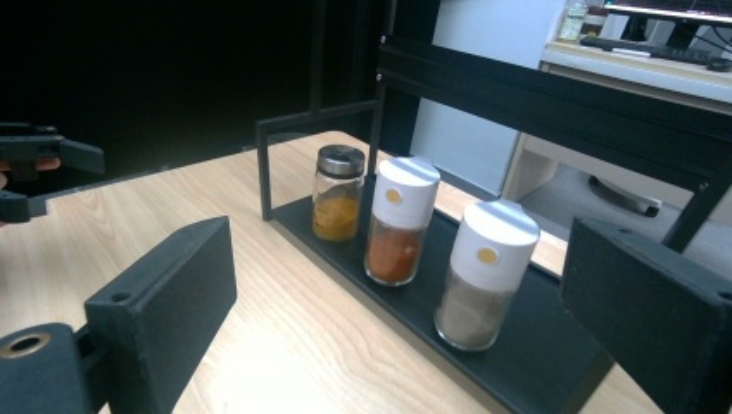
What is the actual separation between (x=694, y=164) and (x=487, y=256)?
0.622 ft

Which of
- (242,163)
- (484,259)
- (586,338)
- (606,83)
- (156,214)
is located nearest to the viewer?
(484,259)

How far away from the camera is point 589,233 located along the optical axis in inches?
3.39

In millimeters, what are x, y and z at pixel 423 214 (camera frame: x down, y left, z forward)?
(8, -57, 372)

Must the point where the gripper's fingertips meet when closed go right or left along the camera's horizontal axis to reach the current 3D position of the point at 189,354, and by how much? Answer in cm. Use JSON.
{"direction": "left", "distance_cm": 4.4}

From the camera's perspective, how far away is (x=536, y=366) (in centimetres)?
35.6

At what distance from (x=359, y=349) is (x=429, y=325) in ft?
0.254

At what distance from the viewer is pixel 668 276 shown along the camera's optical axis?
6.7 cm

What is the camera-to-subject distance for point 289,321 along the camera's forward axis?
382 mm

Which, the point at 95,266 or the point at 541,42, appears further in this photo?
the point at 541,42

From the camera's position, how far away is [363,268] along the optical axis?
1.491 feet

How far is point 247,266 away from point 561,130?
37.7cm

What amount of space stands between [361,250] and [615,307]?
1.347ft

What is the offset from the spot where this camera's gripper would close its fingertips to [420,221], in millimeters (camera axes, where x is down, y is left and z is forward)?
(8, -45, 262)

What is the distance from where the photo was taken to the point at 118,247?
45.5 centimetres

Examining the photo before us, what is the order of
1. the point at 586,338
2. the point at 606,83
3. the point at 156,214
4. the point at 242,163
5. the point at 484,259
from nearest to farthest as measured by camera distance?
the point at 484,259
the point at 586,338
the point at 156,214
the point at 242,163
the point at 606,83

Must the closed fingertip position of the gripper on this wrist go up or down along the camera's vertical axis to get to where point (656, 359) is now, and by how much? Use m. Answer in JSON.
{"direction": "down", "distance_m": 0.022}

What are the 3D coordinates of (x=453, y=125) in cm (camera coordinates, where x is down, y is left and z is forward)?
(-42.0, -44.7, 192.3)

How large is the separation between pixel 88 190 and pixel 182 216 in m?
0.167

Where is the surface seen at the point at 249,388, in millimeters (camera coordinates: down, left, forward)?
(154, 98, 316)

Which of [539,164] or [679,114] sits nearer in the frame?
[679,114]

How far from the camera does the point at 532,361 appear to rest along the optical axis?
0.361 metres

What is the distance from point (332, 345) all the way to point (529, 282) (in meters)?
0.258

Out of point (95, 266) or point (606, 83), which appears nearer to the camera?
point (95, 266)

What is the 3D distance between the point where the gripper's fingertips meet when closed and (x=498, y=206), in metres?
0.240

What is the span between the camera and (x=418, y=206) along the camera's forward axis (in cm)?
36.2

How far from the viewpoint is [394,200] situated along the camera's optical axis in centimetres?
36.2
